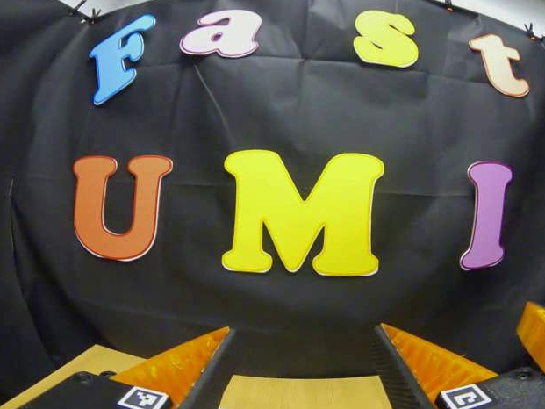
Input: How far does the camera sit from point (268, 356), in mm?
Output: 573 mm
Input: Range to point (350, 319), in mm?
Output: 556 mm
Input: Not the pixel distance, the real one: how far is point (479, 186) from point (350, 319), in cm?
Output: 47.3 cm
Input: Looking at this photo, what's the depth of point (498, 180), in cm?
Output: 52.4 cm
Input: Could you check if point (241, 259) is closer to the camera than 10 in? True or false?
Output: False
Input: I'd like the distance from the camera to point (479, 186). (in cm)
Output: 53.0 cm
